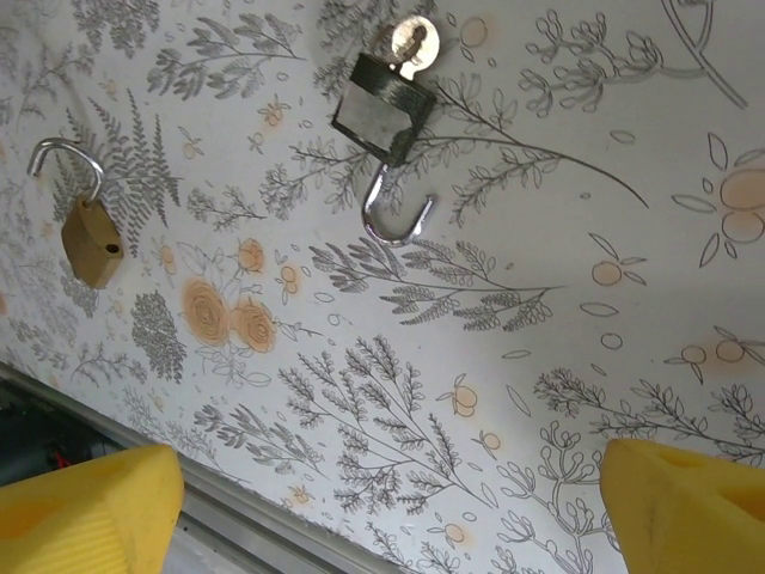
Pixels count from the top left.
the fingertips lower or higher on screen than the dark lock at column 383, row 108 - Lower.
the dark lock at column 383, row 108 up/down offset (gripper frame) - 0.06 metres up.
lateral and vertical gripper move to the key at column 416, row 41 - 0.01 metres to the right, 0.08 metres up.
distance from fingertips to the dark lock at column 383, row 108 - 0.12 metres.
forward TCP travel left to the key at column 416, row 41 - 0.11 metres.
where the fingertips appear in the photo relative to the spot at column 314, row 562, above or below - Above.
